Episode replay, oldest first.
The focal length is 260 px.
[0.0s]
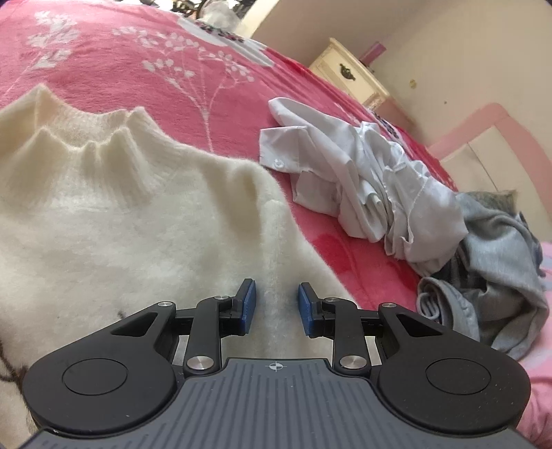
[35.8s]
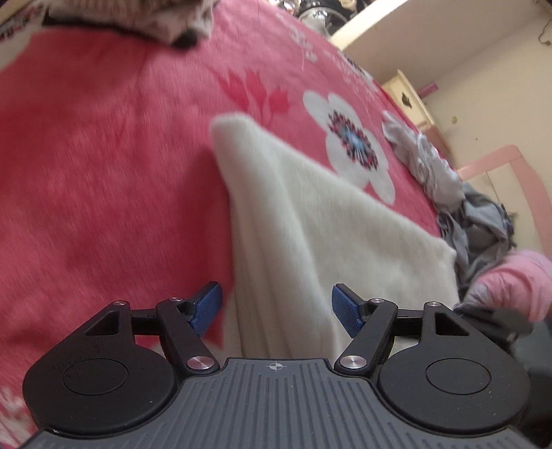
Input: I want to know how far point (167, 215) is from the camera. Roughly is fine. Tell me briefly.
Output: Roughly 0.15 m from the viewpoint.
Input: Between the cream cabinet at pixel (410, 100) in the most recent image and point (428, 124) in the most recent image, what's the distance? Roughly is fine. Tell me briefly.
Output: Around 0.21 m, point to point.
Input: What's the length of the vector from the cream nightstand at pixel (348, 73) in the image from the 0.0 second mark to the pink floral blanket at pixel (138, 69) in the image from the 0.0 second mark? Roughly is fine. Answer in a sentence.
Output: It comes to 1.07 m.
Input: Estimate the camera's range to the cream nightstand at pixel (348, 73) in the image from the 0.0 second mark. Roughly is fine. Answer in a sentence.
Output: The depth is 0.98 m.
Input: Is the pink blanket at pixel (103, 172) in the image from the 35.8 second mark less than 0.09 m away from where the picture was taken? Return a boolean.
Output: false
